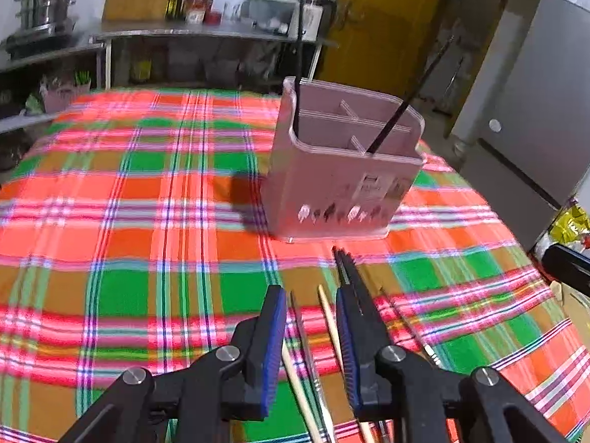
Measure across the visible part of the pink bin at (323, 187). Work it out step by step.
Real size ≈ 17.5 cm
Opposite edges: (328, 238), (361, 89)
Apparent size = √((361 - 328)² + (238 - 89)²) = 153 px
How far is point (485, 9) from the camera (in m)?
2.515
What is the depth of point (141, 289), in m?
0.227
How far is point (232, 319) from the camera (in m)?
0.238
